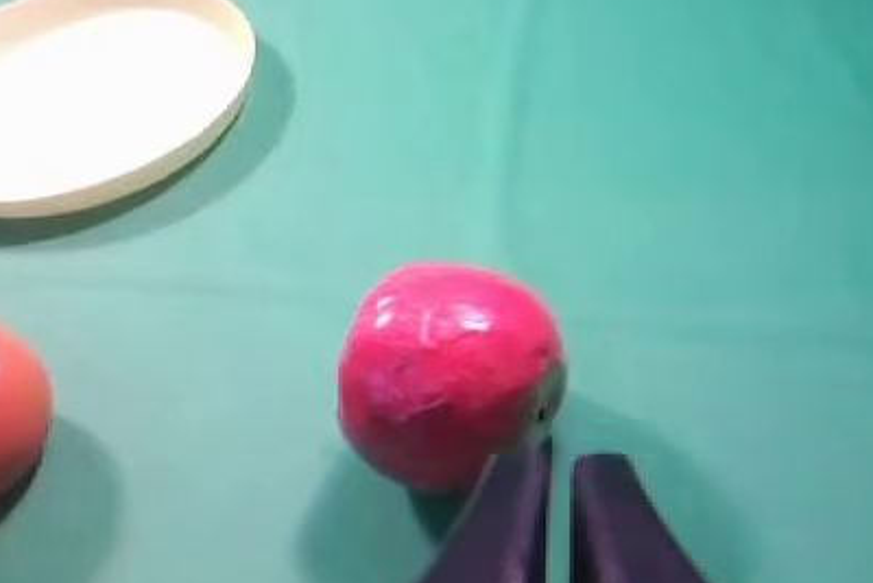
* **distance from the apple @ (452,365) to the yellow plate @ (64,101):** 0.34 meters
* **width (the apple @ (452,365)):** 0.08 meters
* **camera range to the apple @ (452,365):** 0.34 meters
